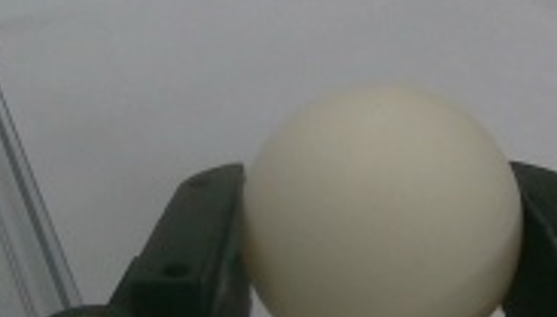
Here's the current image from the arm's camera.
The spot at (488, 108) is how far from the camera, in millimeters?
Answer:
Around 266 millimeters.
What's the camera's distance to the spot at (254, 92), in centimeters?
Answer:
25.4 centimeters or so.
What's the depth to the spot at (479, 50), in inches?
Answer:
The camera is 11.3 inches from the spot at (479, 50).
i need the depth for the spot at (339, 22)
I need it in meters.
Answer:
The depth is 0.286 meters.
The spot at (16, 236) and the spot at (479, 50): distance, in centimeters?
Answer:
~20.1 centimeters
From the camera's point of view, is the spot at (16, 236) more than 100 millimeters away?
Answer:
Yes.
